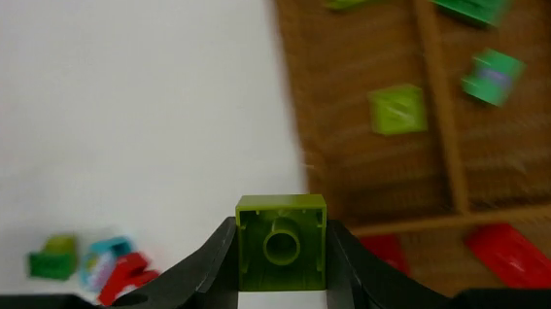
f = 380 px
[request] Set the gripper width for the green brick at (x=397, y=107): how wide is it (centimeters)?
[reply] 4.2 cm.
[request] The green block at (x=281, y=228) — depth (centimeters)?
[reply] 12.8 cm.
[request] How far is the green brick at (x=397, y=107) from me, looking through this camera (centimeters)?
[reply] 30.8 cm.
